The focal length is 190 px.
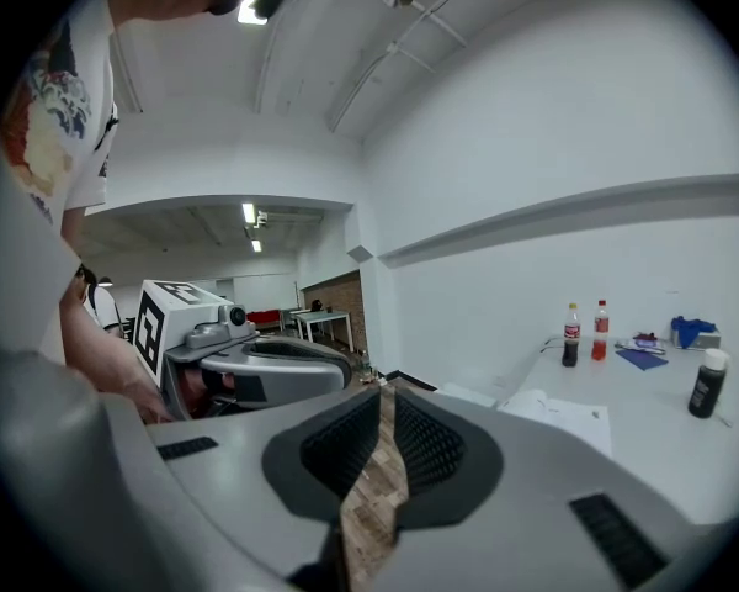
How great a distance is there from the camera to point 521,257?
925 millimetres

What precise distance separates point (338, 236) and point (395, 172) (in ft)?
5.732

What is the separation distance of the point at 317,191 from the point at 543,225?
2033 mm

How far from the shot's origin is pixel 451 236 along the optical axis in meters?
1.367

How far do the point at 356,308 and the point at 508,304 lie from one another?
2.387 metres

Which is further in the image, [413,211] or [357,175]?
[357,175]

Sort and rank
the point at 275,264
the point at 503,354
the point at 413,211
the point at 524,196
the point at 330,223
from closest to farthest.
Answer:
the point at 524,196 < the point at 503,354 < the point at 413,211 < the point at 330,223 < the point at 275,264

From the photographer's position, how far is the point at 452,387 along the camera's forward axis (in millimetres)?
1341

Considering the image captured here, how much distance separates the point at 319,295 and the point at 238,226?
10.526 ft

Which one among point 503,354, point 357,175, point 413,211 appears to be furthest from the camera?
point 357,175

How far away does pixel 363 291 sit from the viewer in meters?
2.377

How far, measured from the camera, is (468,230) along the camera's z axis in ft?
4.015

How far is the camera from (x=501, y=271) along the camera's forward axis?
3.451 ft

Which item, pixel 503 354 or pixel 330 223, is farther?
pixel 330 223

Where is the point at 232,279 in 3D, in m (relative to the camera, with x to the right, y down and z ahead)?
(-4.743, -0.566, 5.689)

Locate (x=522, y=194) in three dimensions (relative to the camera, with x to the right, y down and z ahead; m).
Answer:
(0.821, -0.555, 0.747)

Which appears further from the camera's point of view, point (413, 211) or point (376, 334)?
point (376, 334)

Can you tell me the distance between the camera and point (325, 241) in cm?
375.2

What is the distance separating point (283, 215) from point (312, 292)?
259.9 cm

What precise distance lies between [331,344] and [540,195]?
4083mm

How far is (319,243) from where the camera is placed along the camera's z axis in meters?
4.115

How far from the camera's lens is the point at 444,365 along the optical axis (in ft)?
5.192

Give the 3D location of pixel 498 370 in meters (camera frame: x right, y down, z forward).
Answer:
(0.925, 0.545, 1.123)
